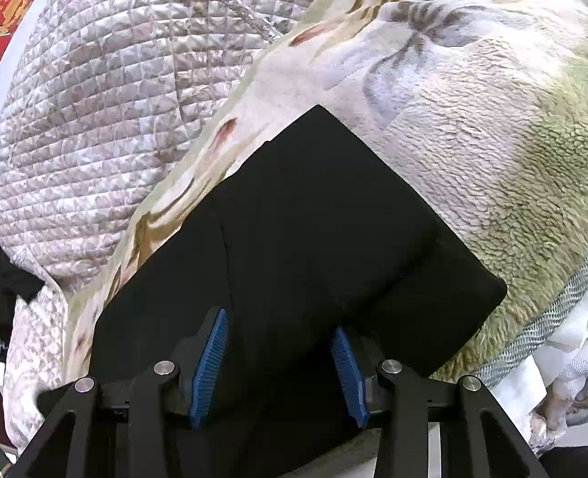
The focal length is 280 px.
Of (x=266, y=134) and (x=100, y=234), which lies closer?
(x=266, y=134)

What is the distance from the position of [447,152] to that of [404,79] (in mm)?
71

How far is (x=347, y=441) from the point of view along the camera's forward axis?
0.320ft

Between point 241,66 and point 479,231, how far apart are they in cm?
48.6

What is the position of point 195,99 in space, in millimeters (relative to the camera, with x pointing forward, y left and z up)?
(434, 174, 253)

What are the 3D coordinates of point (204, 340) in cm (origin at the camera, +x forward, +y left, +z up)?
(9.4, 3.3, -3.8)

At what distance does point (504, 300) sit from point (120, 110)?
57.1 centimetres

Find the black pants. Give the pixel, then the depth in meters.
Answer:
(314, 230), 0.134 meters

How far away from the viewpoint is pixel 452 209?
0.112m

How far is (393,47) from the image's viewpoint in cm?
17.3

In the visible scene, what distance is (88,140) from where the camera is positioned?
16.45 inches

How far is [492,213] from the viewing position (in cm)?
9.6

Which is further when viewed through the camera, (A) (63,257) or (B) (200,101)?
(A) (63,257)

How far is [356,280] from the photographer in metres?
0.110

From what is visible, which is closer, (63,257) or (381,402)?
(381,402)

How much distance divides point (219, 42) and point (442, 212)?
1.559 ft

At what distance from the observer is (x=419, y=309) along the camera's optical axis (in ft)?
0.313

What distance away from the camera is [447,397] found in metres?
0.065
